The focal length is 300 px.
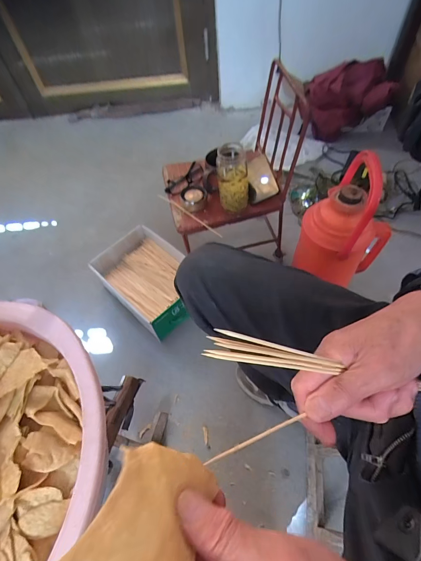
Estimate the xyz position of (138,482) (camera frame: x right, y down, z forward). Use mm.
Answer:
(-39, 110, 165)

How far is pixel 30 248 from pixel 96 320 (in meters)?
0.392

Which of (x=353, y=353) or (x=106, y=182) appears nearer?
(x=353, y=353)

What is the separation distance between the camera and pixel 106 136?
1.324 metres

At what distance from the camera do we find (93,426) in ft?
0.996

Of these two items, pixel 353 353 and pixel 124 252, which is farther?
pixel 124 252

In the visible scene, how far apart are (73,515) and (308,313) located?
0.323m

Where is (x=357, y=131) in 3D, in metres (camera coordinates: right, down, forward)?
(0.635, -0.642, 1.307)

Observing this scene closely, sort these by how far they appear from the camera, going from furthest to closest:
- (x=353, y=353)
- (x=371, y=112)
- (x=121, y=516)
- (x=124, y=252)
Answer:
(x=371, y=112), (x=124, y=252), (x=353, y=353), (x=121, y=516)

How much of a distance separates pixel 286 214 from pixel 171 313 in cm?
58.6

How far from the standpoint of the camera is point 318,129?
1215 millimetres

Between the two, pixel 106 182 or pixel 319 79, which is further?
pixel 319 79

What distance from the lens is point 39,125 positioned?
1.308m

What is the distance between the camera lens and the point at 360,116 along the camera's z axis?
128.3 centimetres

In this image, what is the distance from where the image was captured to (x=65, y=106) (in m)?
1.310

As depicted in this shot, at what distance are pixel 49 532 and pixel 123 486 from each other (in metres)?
0.224

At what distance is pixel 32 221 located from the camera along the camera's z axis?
1.034 m

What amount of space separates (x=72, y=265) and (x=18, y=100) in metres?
0.855

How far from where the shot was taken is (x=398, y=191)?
43.79 inches

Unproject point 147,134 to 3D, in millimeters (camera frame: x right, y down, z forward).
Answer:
(-278, -641, 1328)

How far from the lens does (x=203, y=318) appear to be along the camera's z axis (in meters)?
0.443

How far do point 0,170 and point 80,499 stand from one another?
1.289m

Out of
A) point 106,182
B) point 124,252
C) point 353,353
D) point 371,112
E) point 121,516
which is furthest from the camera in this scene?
point 371,112
